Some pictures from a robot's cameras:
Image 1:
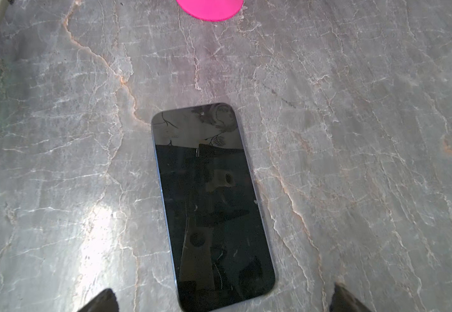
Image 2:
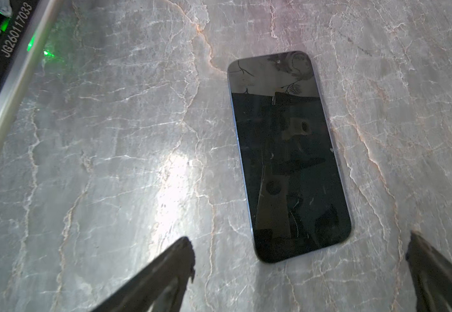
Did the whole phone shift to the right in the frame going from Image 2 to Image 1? No
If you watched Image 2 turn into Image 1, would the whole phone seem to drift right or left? Left
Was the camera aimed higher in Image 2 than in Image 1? No
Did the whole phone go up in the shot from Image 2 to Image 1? No
